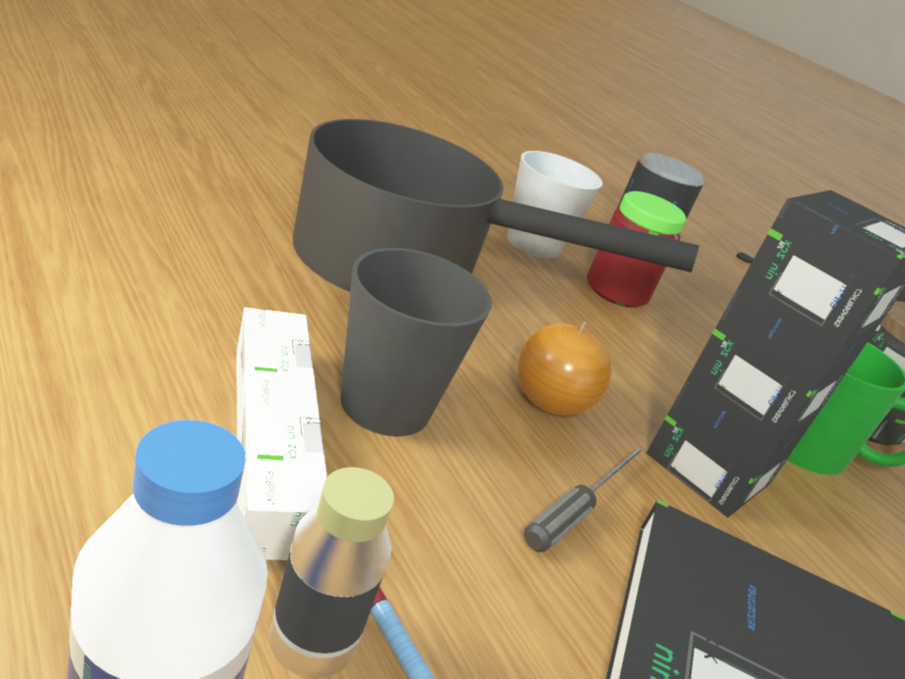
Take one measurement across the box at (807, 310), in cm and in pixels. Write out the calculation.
Real size ≈ 21.9 cm
Opposite edges: (704, 498), (865, 207)
Size in the image = sqrt((865 - 704)^2 + (498 - 207)^2) = 333 px
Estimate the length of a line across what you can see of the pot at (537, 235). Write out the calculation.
Real size ≈ 32.1 cm
Opposite edges: (300, 195), (694, 262)
Size in the image = sqrt((694 - 300)^2 + (262 - 195)^2) = 400 px
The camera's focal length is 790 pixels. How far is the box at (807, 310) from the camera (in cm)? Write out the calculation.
Distance from the camera = focal length * real size / size in the image = 790 * 21.9 / 333 = 52.0 cm
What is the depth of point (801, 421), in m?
0.528
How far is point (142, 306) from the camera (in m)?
0.556
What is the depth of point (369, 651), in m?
0.381
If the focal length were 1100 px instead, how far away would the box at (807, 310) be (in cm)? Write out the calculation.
Distance from the camera = focal length * real size / size in the image = 1100 * 21.9 / 333 = 72.3 cm
